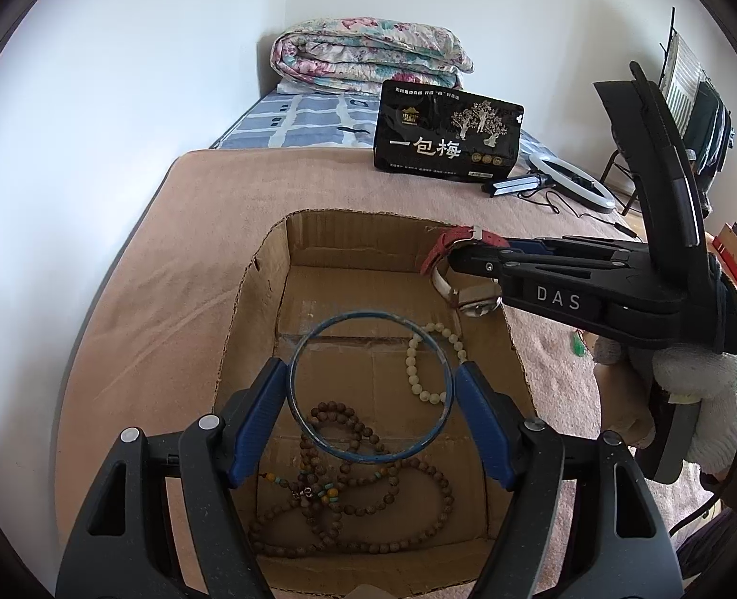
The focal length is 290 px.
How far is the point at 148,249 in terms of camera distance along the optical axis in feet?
0.90

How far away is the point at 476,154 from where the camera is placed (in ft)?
1.33

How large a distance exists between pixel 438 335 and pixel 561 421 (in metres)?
0.14

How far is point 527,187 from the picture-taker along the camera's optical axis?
0.45m

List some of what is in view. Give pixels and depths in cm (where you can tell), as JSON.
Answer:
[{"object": "cardboard box", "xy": [268, 283], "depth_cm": 22.4}, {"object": "long brown bead string", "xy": [348, 482]}, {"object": "pink blanket", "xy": [187, 236], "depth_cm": 29.6}, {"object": "blue bangle", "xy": [372, 386]}, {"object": "pale bead bracelet", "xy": [427, 363]}]

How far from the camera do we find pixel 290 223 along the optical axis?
241 mm

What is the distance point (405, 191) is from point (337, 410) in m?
0.32

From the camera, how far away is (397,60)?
78.5 cm

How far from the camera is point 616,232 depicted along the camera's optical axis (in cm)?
44.6

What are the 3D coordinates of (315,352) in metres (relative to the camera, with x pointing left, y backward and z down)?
(0.041, -0.223, 0.041)

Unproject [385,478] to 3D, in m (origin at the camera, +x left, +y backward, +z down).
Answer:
(-0.011, -0.165, 0.116)

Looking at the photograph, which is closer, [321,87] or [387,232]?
[387,232]

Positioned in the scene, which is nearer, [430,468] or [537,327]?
[430,468]

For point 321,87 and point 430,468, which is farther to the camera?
point 321,87

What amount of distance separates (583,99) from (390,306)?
83.19 inches

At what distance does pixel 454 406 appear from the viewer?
0.673 feet

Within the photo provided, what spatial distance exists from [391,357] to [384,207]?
0.21 m

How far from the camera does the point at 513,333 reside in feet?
0.85
